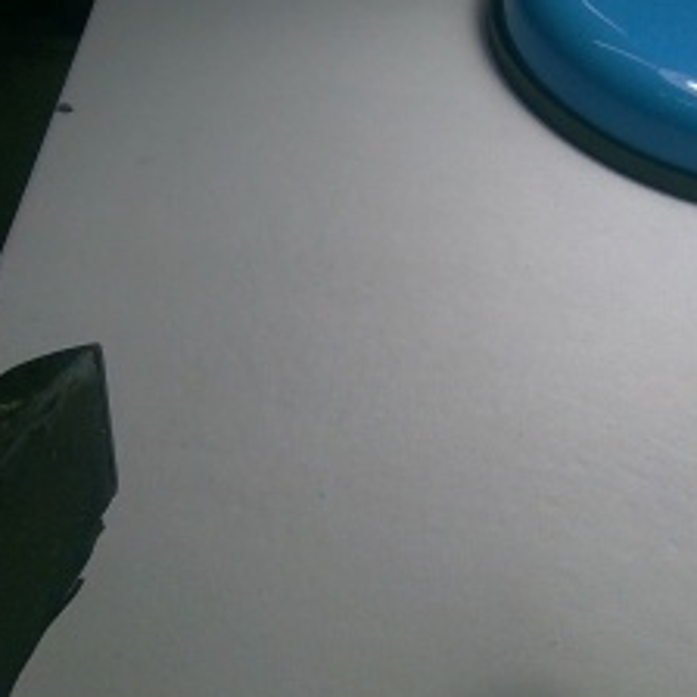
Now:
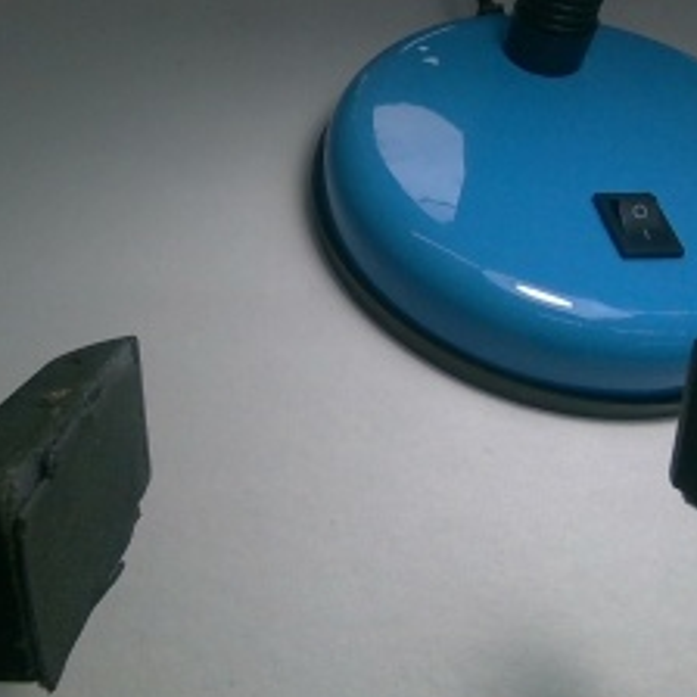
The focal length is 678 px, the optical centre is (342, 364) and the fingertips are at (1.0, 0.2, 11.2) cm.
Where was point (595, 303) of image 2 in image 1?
out of view
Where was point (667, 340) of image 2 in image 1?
out of view
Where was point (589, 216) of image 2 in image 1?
out of view
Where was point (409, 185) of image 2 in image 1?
[591, 3]
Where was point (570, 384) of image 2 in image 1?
out of view
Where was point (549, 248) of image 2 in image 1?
out of view
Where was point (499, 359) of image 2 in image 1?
[665, 154]
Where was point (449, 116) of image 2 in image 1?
out of view
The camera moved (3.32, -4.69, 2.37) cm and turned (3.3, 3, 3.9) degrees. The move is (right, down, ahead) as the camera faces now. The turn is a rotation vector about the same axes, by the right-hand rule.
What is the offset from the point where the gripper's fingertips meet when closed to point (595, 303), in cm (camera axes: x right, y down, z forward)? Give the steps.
In image 1: out of view, so can't triangulate
Depth by eye ≈ 14.5 cm
Right of the camera = (x − centre x) × depth / focal length = (595 − 342) × 14.5 / 678 = 5.4 cm
Down from the camera = (y − centre y) × depth / focal length = (303 − 364) × 14.5 / 678 = -1.3 cm
From the fingertips = (right, down, depth) − fingertips = (5.4, -1.3, 14.5) − (1.0, 0.2, 11.2) = (4.4, -1.5, 3.3) cm
Would closing now pinch that exact spot? no
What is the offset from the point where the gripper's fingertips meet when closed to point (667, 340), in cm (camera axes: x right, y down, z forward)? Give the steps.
In image 1: out of view, so can't triangulate
Depth by eye ≈ 14.5 cm
Right of the camera = (x − centre x) × depth / focal length = (667 − 342) × 14.5 / 678 = 7.0 cm
Down from the camera = (y − centre y) × depth / focal length = (340 − 364) × 14.5 / 678 = -0.5 cm
From the fingertips = (right, down, depth) − fingertips = (7.0, -0.5, 14.5) − (1.0, 0.2, 11.2) = (6.0, -0.7, 3.3) cm
Would closing now pinch that exact spot? no
